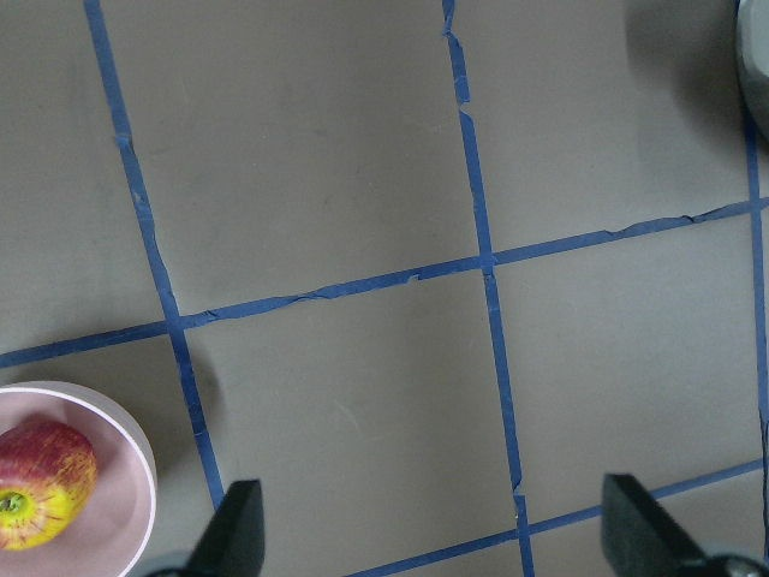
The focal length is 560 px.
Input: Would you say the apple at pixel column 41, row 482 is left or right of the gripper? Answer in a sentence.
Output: Relative to the end effector, the apple at pixel column 41, row 482 falls on the left.
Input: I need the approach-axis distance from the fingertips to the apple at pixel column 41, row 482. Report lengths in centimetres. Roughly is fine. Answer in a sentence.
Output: The remaining forward travel before the fingers are even with the apple at pixel column 41, row 482 is 17 centimetres.
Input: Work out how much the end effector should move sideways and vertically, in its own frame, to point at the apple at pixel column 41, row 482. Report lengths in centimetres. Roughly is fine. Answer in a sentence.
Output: The gripper should go 22 centimetres to the left and 7 centimetres down.
